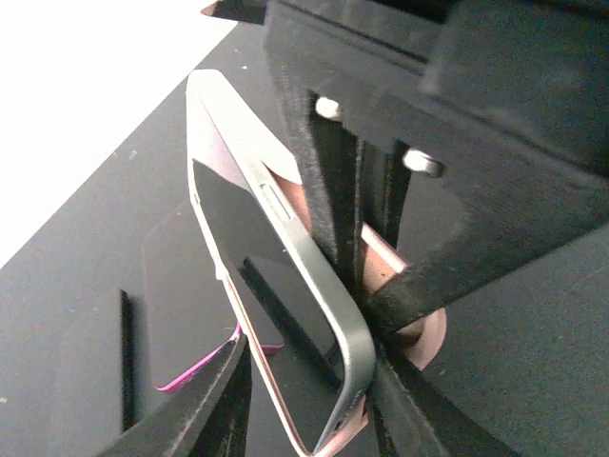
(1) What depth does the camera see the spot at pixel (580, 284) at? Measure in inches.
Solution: Approximately 5.5 inches
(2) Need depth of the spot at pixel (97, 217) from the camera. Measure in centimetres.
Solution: Approximately 42.3 centimetres
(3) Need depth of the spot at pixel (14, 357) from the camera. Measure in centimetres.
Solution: Approximately 35.1 centimetres
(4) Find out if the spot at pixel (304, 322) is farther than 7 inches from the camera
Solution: Nope
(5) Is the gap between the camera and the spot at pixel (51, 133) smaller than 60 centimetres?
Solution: Yep
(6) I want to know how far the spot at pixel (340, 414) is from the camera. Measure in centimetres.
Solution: Approximately 9.6 centimetres
